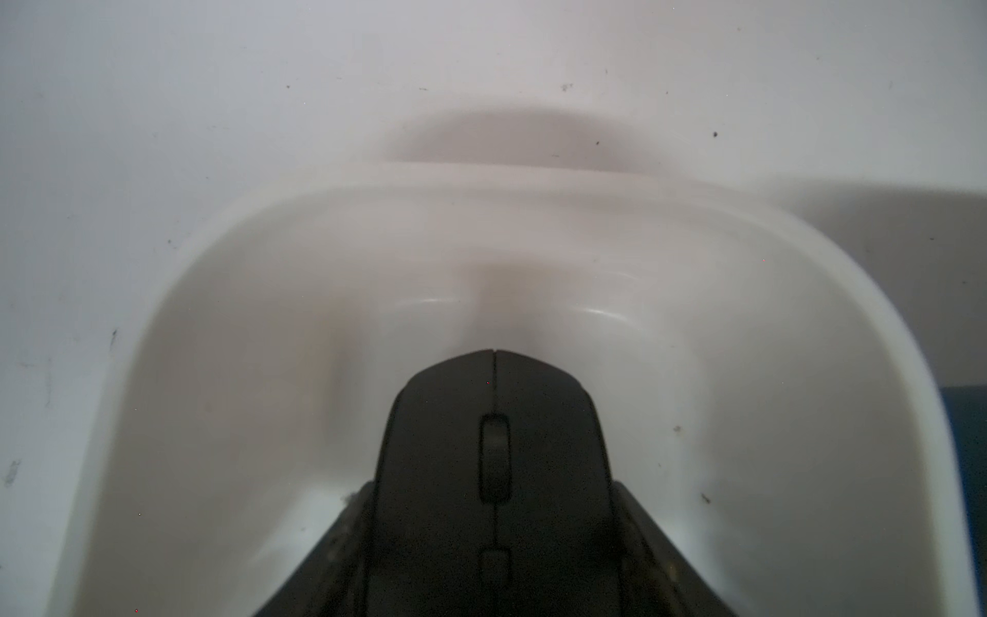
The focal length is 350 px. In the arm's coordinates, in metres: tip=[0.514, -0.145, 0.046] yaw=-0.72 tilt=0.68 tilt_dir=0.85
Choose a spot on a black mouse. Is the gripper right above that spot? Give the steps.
Black mouse: pixel (494, 428)
Going straight down, the gripper lands at: (491, 497)
Gap right in the image ~ 0.001 m
Gap up in the image ~ 0.019 m
Image right, in the arm's axes = (cos(yaw), sin(yaw)) = (cos(-0.72), sin(-0.72)) = (0.752, -0.659)
Image up, in the arm's axes = (-sin(yaw), cos(yaw)) = (0.659, 0.752)
Move = gap right * image right + gap up * image up = 0.001 * (0.752, -0.659) + 0.019 * (0.659, 0.752) = (0.013, 0.014) m
New position = tip + move = (0.514, -0.145) + (0.013, 0.014) = (0.527, -0.131) m
Distance to move = sqrt(0.013**2 + 0.014**2) = 0.019 m
Lined up (within 0.02 m)? 0.019 < 0.02, so yes
